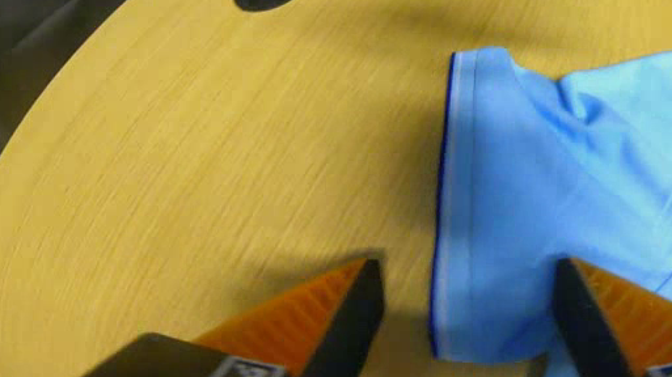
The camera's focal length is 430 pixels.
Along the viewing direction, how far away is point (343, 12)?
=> Depth: 8.6 inches.
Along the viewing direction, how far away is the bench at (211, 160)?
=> Depth: 8.2 inches.
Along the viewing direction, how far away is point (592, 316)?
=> Depth: 4.0 inches.
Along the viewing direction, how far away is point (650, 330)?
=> Depth: 3.2 inches.
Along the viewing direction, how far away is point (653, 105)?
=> Depth: 5.9 inches.
